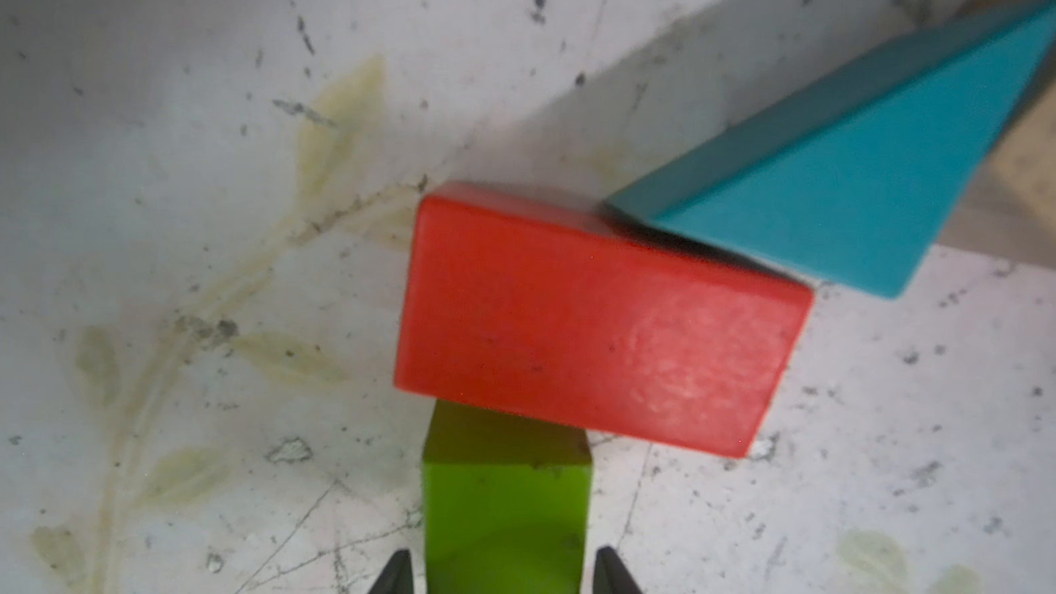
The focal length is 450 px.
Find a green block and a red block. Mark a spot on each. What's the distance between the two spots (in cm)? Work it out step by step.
Green block: pixel (506, 466), depth ≈ 7.6 cm
Red block: pixel (564, 323), depth ≈ 6.7 cm
Gap in the image plane ≈ 2.4 cm
Depth gap = 7.6 − 6.7 = 0.9 cm
Total distance = √(gap in the image plane² + depth gap²) = √(2.4² + 0.9²) = 2.6 cm
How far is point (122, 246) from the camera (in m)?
0.09
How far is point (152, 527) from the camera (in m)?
0.12
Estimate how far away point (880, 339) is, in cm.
10.1
